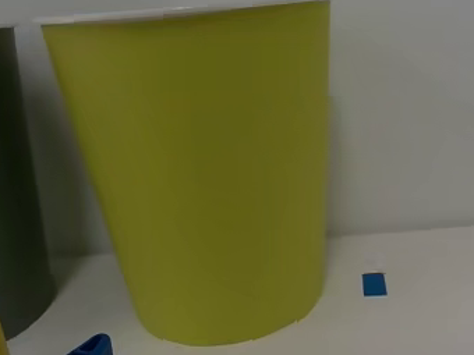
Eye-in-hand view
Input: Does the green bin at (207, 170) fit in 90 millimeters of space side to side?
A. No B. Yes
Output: A
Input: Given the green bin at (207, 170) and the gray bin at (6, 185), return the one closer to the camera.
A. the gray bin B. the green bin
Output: B
